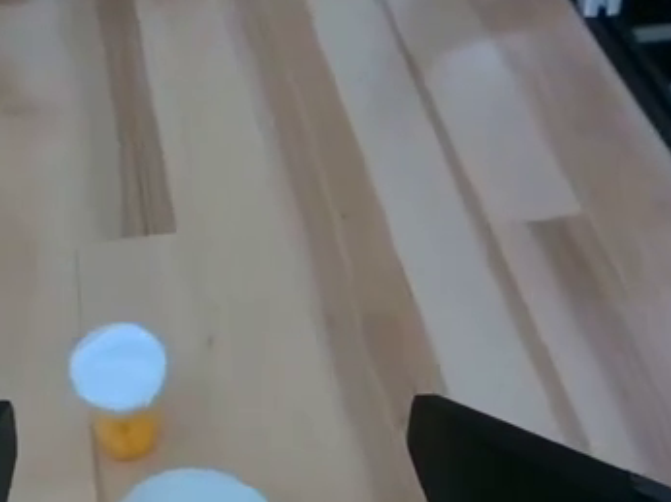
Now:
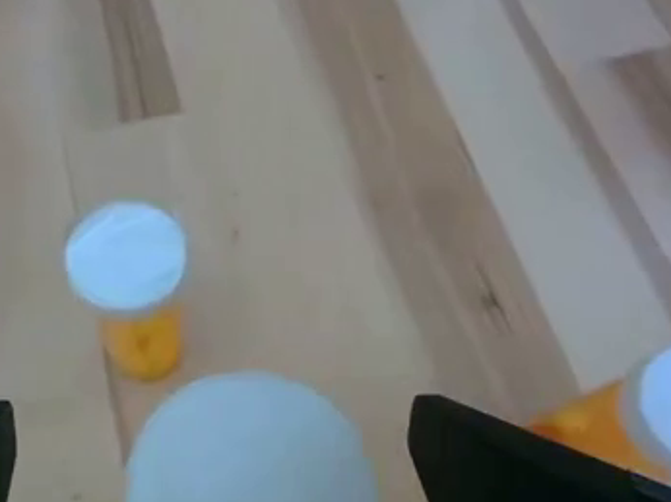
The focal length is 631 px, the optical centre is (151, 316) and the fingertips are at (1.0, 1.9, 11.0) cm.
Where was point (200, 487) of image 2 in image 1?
out of view
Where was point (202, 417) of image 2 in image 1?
out of view
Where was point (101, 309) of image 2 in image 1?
[94, 407]
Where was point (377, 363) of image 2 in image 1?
[321, 467]
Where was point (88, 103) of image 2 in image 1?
[96, 218]
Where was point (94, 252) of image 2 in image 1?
[93, 362]
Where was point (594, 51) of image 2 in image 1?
[520, 213]
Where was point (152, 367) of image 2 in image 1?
[130, 449]
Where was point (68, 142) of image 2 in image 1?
[78, 252]
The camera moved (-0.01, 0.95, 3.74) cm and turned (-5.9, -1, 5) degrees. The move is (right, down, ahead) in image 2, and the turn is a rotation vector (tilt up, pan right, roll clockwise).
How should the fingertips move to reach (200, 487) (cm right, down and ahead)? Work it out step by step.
In image 1: out of view, so can't triangulate
Depth by eye ≈ 11.2 cm
Right of the camera = (x - centre x) * depth / focal length = (200 - 151) * 11.2 / 631 = 0.9 cm
Down from the camera = (y - centre y) * depth / focal length = (487 - 316) * 11.2 / 631 = 3.0 cm
From the fingertips = (right, down, depth) - fingertips = (0.9, 3.0, 11.2) - (1.0, 1.9, 11.0) = (-0.1, 1.1, 0.2) cm
Would the fingertips close on that exact spot? maybe
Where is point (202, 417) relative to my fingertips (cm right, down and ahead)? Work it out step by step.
In image 1: out of view, so can't triangulate
Depth by eye ≈ 11.7 cm
Right of the camera = (x - centre x) * depth / focal length = (202 - 151) * 11.7 / 631 = 0.9 cm
Down from the camera = (y - centre y) * depth / focal length = (417 - 316) * 11.7 / 631 = 1.9 cm
From the fingertips = (right, down, depth) - fingertips = (0.9, 1.9, 11.7) - (1.0, 1.9, 11.0) = (-0.1, 0.0, 0.7) cm
Would the fingertips close on that exact spot? maybe
